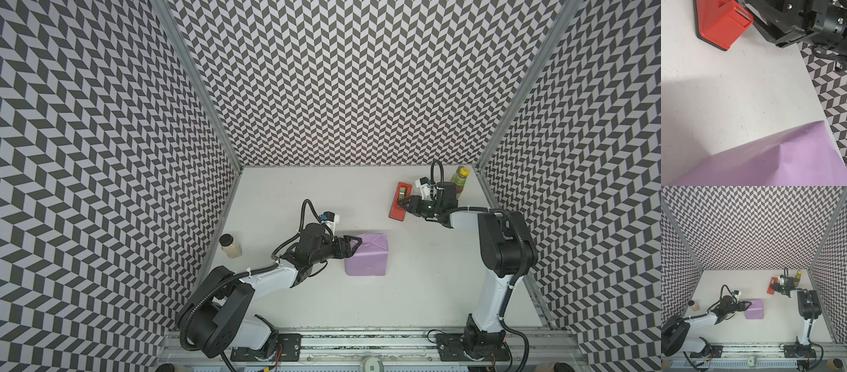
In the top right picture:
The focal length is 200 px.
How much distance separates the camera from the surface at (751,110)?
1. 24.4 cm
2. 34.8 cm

2

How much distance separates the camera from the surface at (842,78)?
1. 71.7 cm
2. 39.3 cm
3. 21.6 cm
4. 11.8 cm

1

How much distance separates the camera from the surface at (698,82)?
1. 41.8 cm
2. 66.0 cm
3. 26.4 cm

3

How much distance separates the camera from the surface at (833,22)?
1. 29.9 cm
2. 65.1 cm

1

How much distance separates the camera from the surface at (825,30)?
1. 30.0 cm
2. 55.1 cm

1

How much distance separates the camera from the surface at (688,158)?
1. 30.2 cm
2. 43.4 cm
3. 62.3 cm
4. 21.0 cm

4

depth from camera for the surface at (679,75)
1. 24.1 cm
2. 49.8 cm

1

